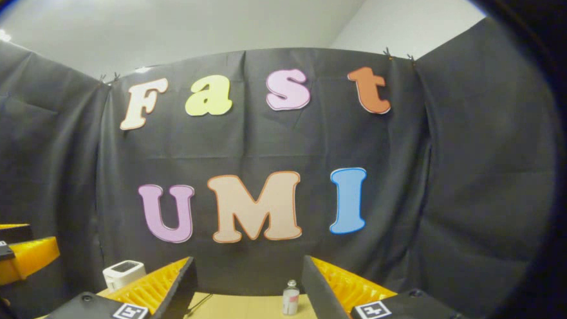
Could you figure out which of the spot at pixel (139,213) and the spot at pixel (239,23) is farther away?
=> spot at pixel (239,23)
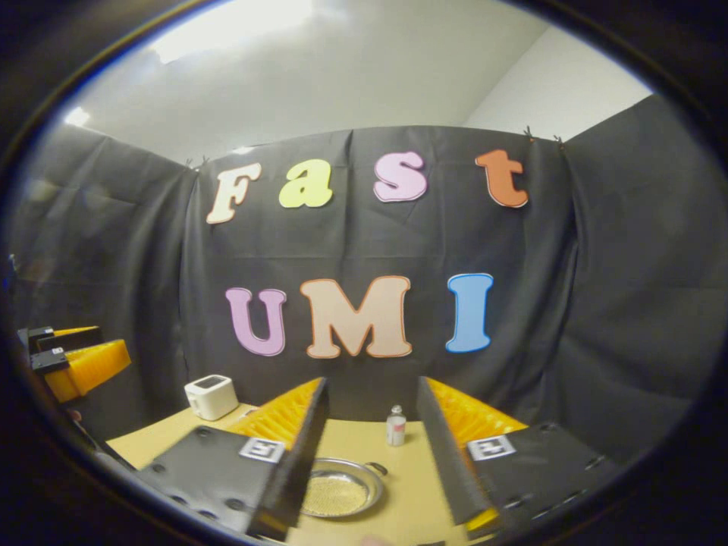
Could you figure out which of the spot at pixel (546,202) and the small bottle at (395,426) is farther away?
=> spot at pixel (546,202)
